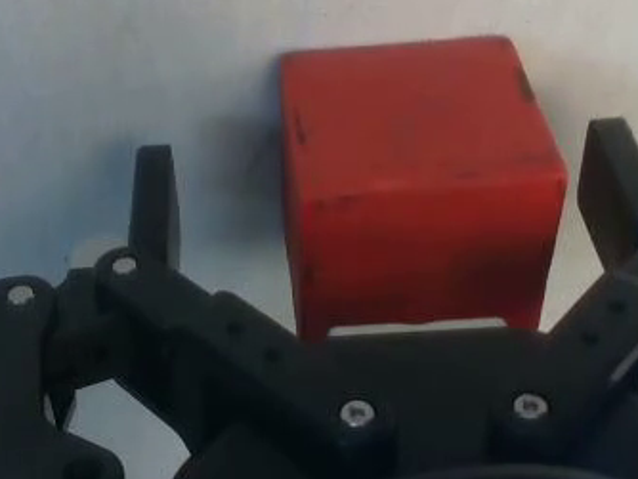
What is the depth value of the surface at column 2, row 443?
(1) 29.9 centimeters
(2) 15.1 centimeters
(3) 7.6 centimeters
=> 2
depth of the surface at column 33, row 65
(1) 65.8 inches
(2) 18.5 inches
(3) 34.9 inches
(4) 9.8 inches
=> 4
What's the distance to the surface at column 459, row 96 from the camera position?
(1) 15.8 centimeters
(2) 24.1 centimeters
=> 2
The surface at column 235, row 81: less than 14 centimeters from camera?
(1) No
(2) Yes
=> 1
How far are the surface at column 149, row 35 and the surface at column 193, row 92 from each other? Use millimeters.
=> 17 millimeters
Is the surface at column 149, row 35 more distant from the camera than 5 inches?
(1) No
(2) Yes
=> 2
